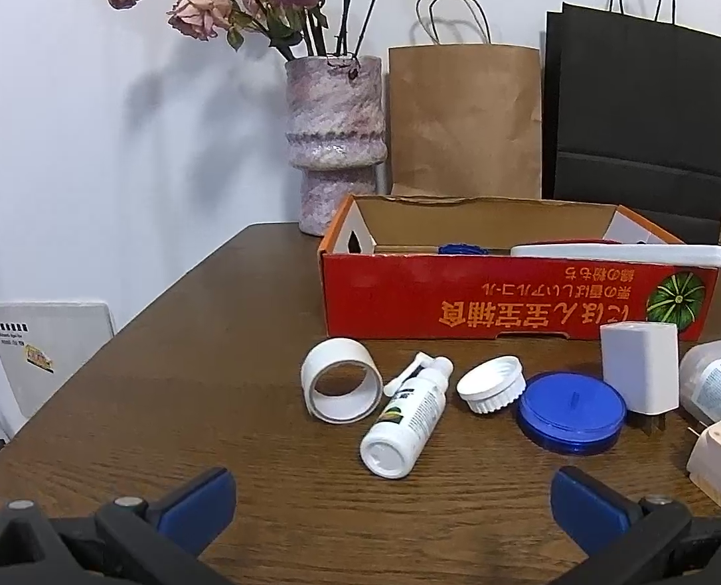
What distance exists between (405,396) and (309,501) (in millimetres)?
76

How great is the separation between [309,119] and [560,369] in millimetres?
431

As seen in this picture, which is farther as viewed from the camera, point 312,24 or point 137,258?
point 137,258

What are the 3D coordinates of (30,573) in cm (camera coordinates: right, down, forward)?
(-5.3, 4.1, 5.5)

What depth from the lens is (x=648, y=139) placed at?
540 millimetres

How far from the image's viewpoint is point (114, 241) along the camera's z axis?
33.48 inches

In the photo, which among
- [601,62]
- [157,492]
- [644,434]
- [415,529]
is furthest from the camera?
[601,62]

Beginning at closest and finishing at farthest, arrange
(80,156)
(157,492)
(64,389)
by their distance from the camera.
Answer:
(157,492)
(64,389)
(80,156)

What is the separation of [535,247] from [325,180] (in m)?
0.296

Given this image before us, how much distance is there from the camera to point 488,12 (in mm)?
615

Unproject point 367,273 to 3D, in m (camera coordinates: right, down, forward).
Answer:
(0.005, -0.014, 0.360)

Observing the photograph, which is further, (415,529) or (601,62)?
(601,62)

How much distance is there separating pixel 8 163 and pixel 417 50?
83.6cm

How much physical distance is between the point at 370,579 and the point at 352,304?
0.219 m

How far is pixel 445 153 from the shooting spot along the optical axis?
64.0 centimetres

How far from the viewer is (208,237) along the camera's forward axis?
2.684 feet

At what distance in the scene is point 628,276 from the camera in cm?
34.4

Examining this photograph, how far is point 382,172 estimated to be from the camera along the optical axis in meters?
0.723

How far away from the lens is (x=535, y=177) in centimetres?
61.9

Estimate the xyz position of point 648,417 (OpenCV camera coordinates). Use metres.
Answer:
(0.180, 0.075, 0.264)

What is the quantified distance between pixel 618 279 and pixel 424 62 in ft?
1.395

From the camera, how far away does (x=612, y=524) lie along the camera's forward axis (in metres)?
0.091

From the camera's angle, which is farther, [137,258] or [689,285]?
[137,258]
